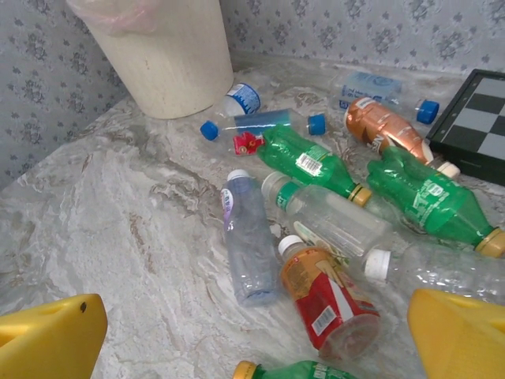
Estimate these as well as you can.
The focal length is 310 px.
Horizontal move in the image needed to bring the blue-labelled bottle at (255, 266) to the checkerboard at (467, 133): right.
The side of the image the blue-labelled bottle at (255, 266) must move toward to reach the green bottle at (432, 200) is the right.
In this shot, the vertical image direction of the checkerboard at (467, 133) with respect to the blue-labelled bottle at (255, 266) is up.
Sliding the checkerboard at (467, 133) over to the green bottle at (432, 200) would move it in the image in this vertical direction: down.
